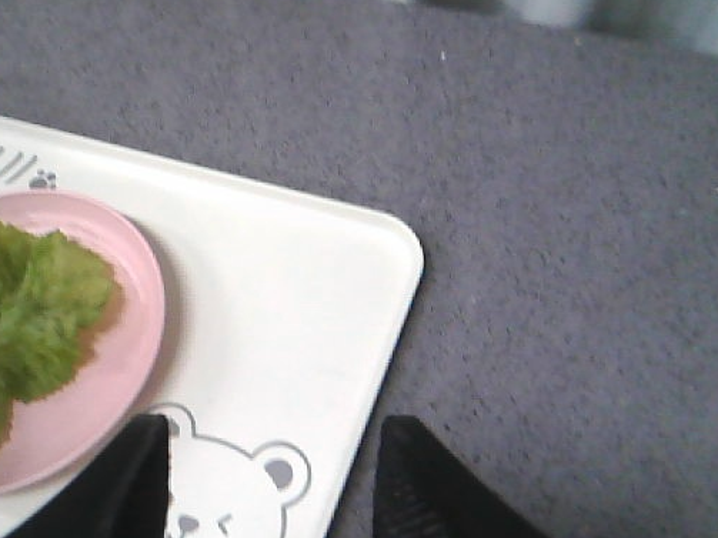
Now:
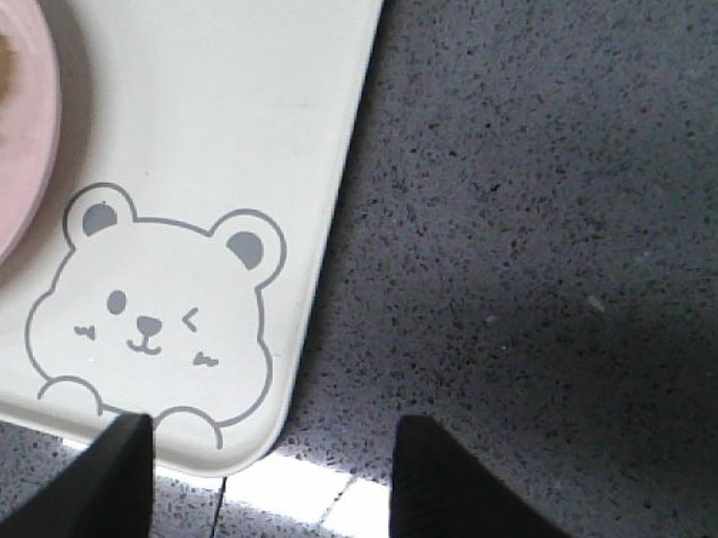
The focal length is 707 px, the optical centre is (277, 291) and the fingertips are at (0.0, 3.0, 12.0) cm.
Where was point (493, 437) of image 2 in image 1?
out of view
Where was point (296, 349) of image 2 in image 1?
out of view
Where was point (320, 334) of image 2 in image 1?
out of view
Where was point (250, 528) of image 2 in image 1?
out of view
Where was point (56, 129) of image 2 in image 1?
[149, 358]
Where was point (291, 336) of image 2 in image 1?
out of view
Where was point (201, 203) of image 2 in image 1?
[249, 431]
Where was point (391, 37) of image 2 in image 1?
[407, 337]
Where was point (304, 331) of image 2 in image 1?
out of view
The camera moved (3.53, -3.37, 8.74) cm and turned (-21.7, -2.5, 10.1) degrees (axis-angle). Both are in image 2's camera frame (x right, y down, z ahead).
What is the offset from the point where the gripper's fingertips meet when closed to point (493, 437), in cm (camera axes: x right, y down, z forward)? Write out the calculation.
Same point in image 1: out of view, so can't triangulate
Depth by eye ≈ 27.3 cm
Right of the camera = (x - centre x) · depth / focal length = (493 - 277) · 27.3 / 707 = 8.3 cm
Down from the camera = (y - centre y) · depth / focal length = (437 - 291) · 27.3 / 707 = 5.6 cm
Offset = (right, down, depth) - fingertips = (8.3, 5.6, 27.3) - (0.0, 3.0, 12.0) = (8.3, 2.6, 15.3) cm
Between the fingers? no
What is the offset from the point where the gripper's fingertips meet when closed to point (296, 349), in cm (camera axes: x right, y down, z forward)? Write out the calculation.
Same point in image 1: out of view, so can't triangulate
Depth by eye ≈ 27.9 cm
Right of the camera = (x - centre x) · depth / focal length = (296 - 277) · 27.9 / 707 = 0.7 cm
Down from the camera = (y - centre y) · depth / focal length = (349 - 291) · 27.9 / 707 = 2.3 cm
Offset = (right, down, depth) - fingertips = (0.7, 2.3, 27.9) - (0.0, 3.0, 12.0) = (0.7, -0.7, 15.9) cm
Between the fingers? no
